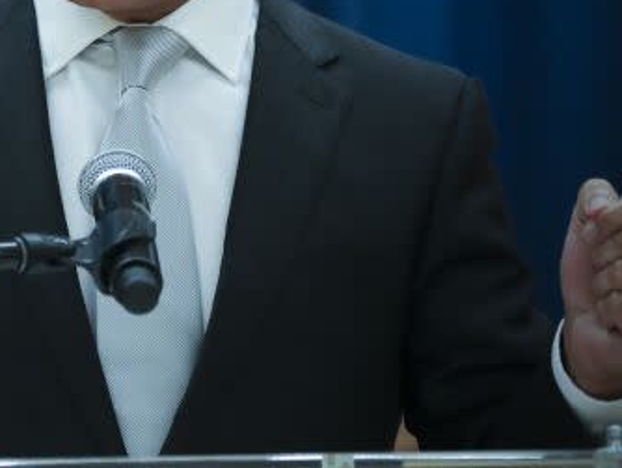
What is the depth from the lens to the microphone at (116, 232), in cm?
473.9
